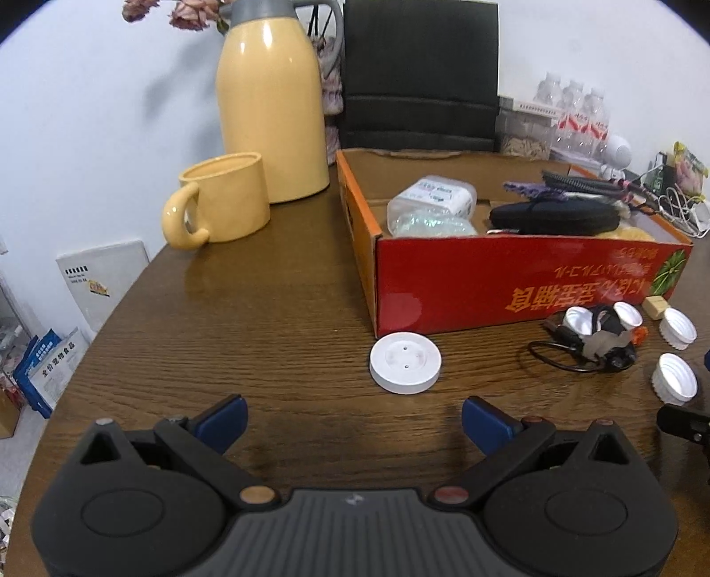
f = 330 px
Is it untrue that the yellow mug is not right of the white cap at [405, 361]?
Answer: no
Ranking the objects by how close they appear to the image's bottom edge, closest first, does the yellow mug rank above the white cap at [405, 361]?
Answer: no
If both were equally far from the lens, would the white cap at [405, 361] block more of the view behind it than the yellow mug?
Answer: no
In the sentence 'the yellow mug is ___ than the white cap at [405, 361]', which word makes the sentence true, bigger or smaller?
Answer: bigger
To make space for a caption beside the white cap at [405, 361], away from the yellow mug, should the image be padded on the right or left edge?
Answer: right
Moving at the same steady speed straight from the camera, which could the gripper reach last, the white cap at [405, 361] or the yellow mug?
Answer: the yellow mug
